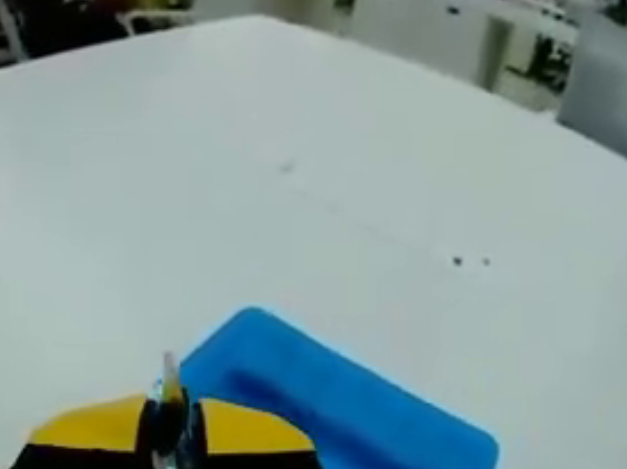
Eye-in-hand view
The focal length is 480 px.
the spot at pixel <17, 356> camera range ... 256 millimeters
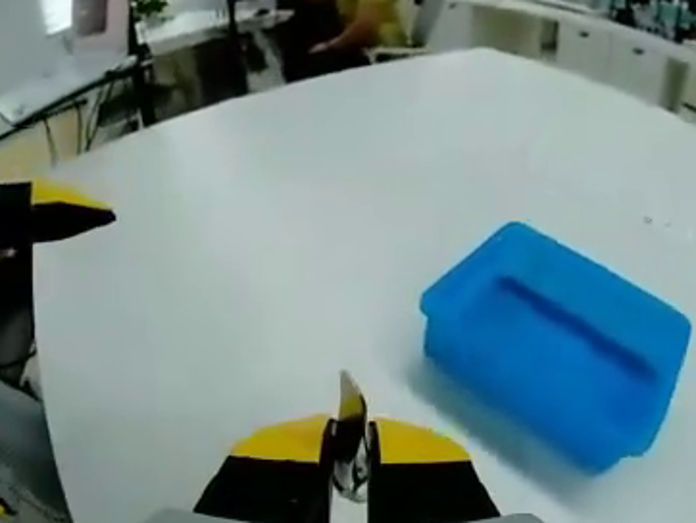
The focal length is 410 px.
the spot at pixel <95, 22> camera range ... 609 millimeters
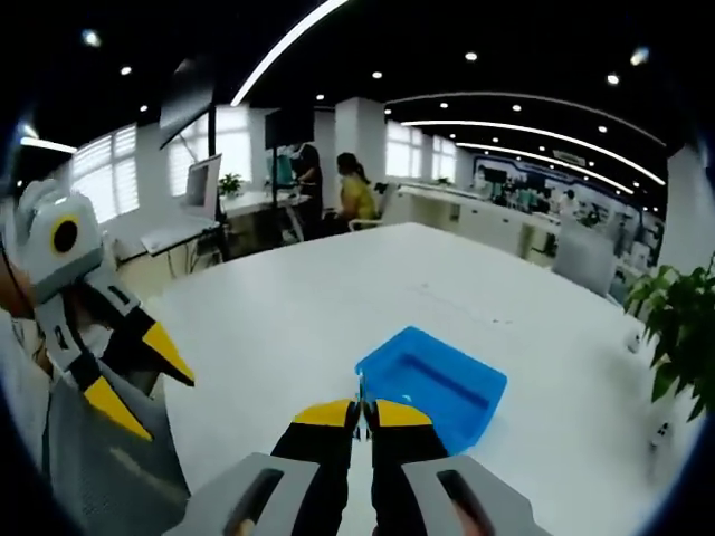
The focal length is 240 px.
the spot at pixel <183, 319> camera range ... 398 millimeters
